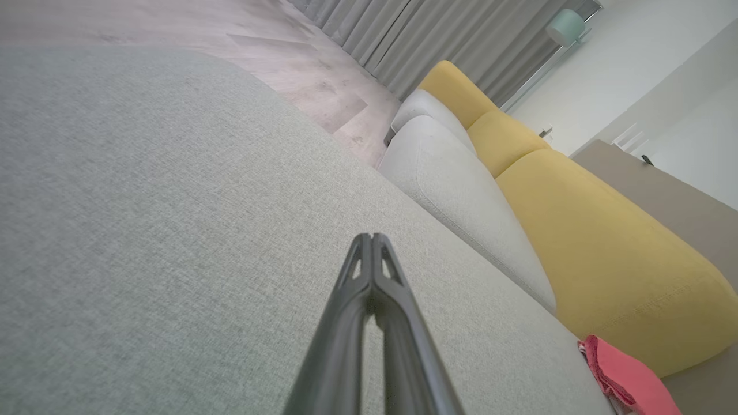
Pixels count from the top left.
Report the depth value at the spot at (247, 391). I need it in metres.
0.138 m
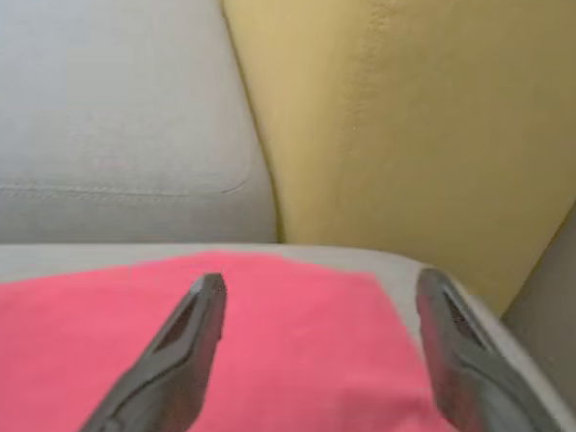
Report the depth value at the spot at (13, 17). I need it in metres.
0.670 m
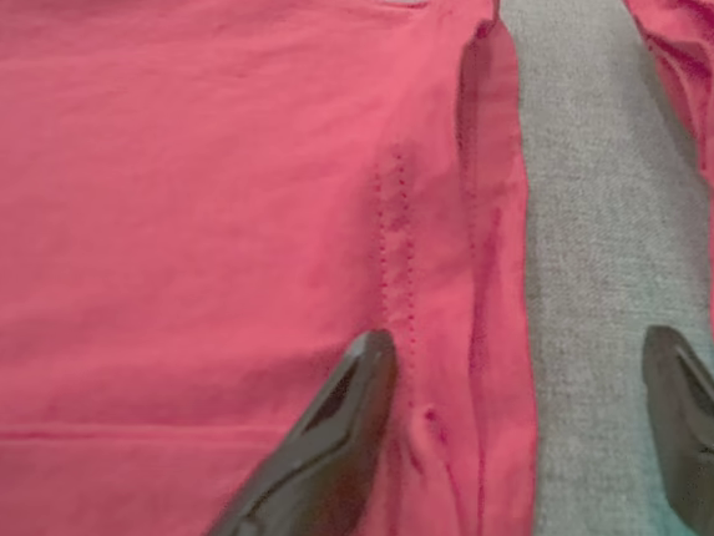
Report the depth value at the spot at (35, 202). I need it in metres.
0.138 m
